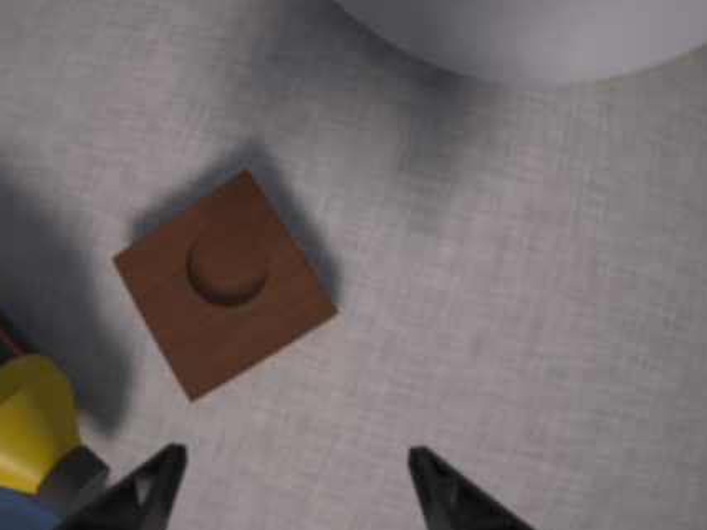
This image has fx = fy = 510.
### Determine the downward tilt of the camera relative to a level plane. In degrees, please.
85

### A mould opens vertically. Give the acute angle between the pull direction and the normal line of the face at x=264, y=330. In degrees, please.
0

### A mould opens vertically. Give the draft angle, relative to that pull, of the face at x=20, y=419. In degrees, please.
38

